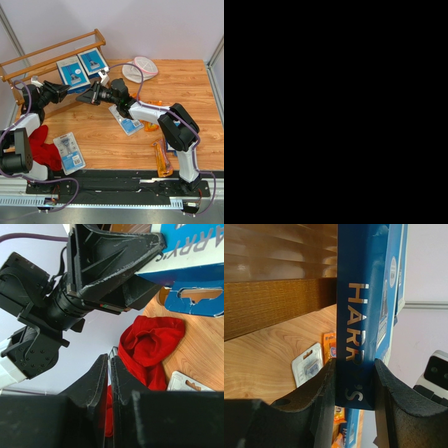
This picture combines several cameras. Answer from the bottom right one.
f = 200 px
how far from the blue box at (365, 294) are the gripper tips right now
about 58 millimeters
